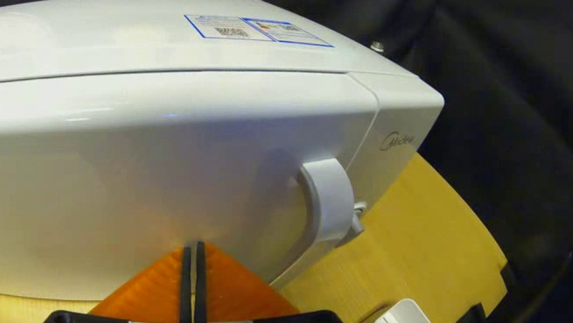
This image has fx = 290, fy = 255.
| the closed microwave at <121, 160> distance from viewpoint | 7.5 centimeters |
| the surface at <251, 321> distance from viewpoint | 7.8 centimeters |
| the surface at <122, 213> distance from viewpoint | 9.4 centimeters |
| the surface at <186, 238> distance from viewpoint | 12.5 centimeters |
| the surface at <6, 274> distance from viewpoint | 9.8 centimeters |
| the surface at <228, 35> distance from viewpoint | 13.4 centimeters |
